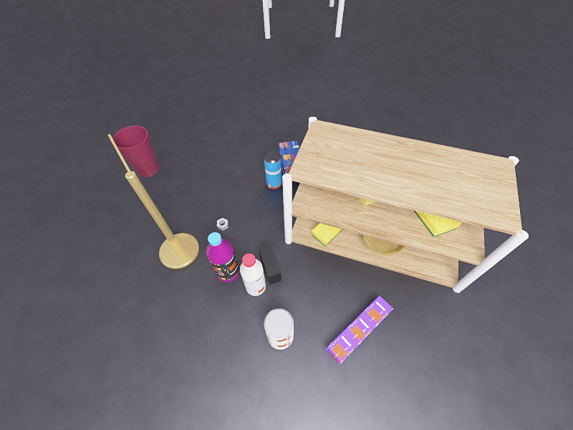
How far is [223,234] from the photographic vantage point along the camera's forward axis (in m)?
0.947

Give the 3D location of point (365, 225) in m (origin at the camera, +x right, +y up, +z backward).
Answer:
(0.203, -0.027, -0.781)

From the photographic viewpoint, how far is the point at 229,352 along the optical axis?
2.472ft

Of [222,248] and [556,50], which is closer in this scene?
[222,248]

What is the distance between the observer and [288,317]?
2.229ft

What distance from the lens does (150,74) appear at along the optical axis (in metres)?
1.468

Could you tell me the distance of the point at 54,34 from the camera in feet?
5.633

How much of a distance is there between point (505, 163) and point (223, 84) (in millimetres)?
1169

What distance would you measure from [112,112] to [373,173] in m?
1.173

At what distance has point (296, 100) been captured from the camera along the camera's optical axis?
1329mm

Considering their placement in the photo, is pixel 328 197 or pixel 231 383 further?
pixel 328 197

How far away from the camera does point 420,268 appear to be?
86.4 cm

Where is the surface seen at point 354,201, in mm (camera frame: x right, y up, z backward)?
(186, 38, -826)

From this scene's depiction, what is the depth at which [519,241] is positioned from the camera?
1.964 feet

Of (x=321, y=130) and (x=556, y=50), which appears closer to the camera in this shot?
(x=321, y=130)

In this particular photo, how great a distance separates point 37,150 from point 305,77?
115.2 centimetres

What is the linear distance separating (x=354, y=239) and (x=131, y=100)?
1.149 m
